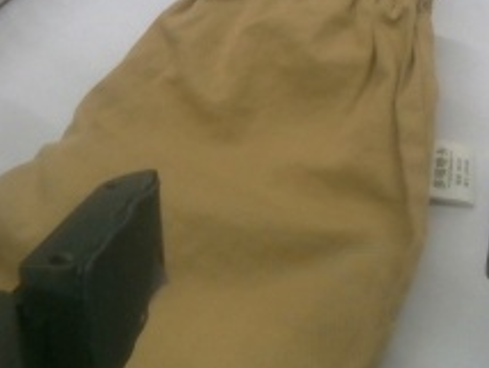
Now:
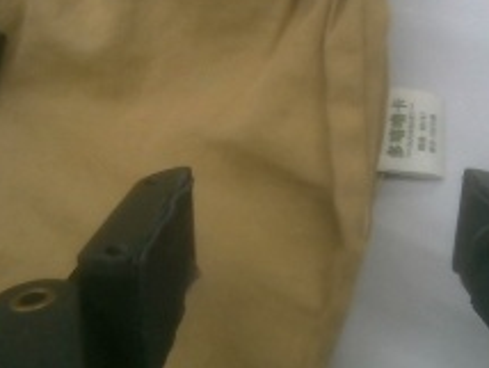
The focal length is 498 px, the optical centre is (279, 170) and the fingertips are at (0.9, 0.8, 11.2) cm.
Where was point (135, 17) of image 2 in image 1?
[250, 81]
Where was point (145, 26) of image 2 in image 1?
[256, 88]
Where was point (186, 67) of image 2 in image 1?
[283, 117]
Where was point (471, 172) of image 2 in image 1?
out of view
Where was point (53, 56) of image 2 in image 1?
[183, 105]
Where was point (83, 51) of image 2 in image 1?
[206, 103]
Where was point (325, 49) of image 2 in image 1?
[396, 107]
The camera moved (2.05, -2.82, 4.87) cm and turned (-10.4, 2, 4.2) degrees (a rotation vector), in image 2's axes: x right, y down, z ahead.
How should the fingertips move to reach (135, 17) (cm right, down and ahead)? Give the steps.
Match in image 1: (250, 81)
Lens distortion: small
Corrected for the turn = (250, 81) rotated by (10.4, -2, -4.2) degrees = (220, -14)
Parallax in x = 220 − 135 = 85 px
Pixels from centre = 220 − 279 = -59 px
Depth = (focal length × move right − pixels from centre × move ahead) ÷ parallax = (498 × 2.05 − (-59) × 4.87) ÷ 85 = (1020.9 − (-287.33)) ÷ 85 = 1308.23 ÷ 85 = 15.4 cm
Right of the camera = (x − centre x) × depth ÷ focal length = (135 − 279) × 15.4 ÷ 498 = -4.5 cm
Down from the camera = (y − centre y) × depth ÷ focal length = (17 − 170) × 15.4 ÷ 498 = -4.7 cm
From the fingertips = (right, down, depth) − fingertips = (-4.5, -4.7, 15.4) − (0.9, 0.8, 11.2) = (-5.4, -5.5, 4.2) cm
Between the fingers? no
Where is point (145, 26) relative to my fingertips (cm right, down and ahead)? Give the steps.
Match in image 1: (256, 88)
Lens distortion: small
Corrected for the turn = (256, 88) rotated by (10.4, -2, -4.2) degrees = (227, -6)
Parallax in x = 227 − 145 = 82 px
Pixels from centre = 227 − 279 = -52 px
Depth = (focal length × move right − pixels from centre × move ahead) ÷ parallax = (498 × 2.05 − (-52) × 4.87) ÷ 82 = (1020.9 − (-253.24)) ÷ 82 = 1274.14 ÷ 82 = 15.5 cm
Right of the camera = (x − centre x) × depth ÷ focal length = (145 − 279) × 15.5 ÷ 498 = -4.2 cm
Down from the camera = (y − centre y) × depth ÷ focal length = (26 − 170) × 15.5 ÷ 498 = -4.5 cm
From the fingertips = (right, down, depth) − fingertips = (-4.2, -4.5, 15.5) − (0.9, 0.8, 11.2) = (-5.1, -5.3, 4.3) cm
Between the fingers? no
